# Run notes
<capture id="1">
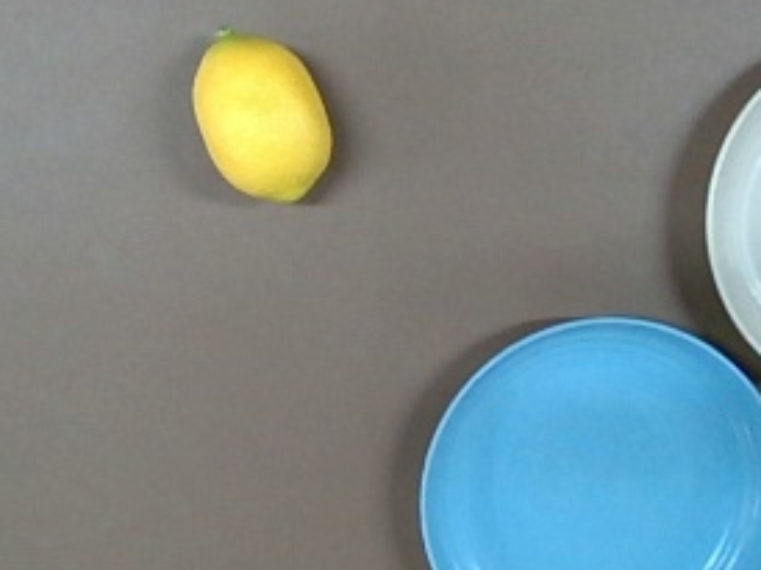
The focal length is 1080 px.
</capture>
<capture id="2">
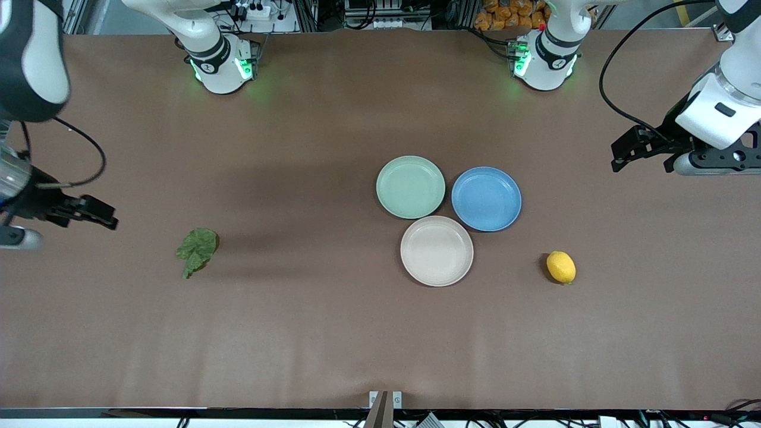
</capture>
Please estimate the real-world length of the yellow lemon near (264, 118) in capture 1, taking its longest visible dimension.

around 90 mm

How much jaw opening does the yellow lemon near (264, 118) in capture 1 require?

around 61 mm

